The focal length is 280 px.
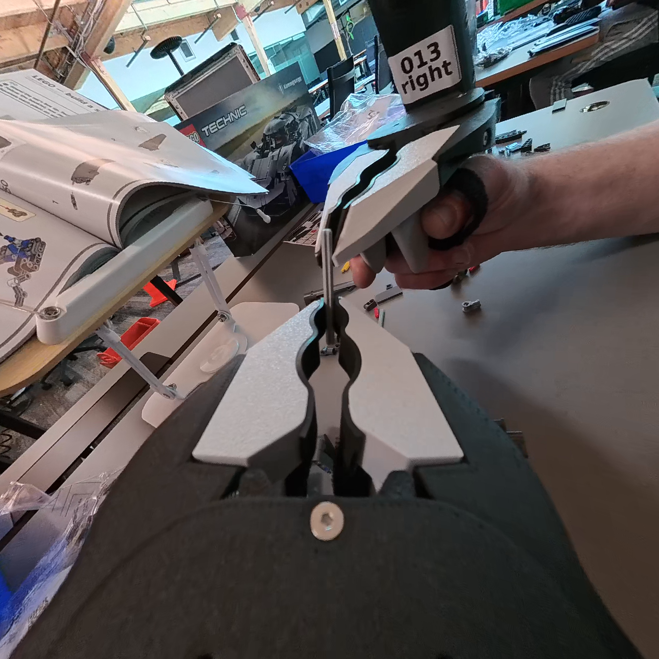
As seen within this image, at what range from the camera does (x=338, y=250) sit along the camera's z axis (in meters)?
0.116

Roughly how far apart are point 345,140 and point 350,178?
572 mm

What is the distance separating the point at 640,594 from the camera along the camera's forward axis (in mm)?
125

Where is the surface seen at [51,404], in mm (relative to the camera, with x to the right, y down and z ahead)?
(-2434, 653, 2419)

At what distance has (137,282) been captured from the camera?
258mm

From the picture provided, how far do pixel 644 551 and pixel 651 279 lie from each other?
0.663 feet

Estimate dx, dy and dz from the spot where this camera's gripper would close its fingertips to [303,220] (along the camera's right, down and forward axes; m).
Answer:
(-0.062, -0.246, 0.513)

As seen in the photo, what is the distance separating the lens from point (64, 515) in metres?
0.273

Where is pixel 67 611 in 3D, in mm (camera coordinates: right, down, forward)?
(-40, 43, 43)

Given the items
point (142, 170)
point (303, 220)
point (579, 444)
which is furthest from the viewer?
point (303, 220)

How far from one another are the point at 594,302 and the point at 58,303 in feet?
1.380

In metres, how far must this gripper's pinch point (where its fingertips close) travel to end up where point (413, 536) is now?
0.117

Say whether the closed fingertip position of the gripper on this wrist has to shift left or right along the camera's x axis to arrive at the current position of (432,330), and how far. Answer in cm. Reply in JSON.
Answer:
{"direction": "right", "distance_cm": 10.3}

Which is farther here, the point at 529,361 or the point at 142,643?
the point at 529,361

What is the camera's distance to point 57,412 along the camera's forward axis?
7.414 feet

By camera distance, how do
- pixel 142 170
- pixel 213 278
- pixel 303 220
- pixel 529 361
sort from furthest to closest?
pixel 303 220 → pixel 213 278 → pixel 142 170 → pixel 529 361

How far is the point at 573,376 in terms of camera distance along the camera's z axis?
0.647 ft

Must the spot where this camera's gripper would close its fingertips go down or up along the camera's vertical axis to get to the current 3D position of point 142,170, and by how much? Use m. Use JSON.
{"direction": "up", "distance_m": 0.138}

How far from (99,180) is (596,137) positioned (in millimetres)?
613

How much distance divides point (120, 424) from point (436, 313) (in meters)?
0.443

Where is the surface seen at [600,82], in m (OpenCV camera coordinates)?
(1.337, -1.220, 1.366)

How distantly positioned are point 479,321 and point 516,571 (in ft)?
0.822

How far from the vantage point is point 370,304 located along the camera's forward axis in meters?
0.334

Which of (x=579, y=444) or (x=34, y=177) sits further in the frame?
(x=34, y=177)

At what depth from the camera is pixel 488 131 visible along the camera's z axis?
0.454 feet

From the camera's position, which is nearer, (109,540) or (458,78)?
(109,540)

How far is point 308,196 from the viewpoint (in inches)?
28.69
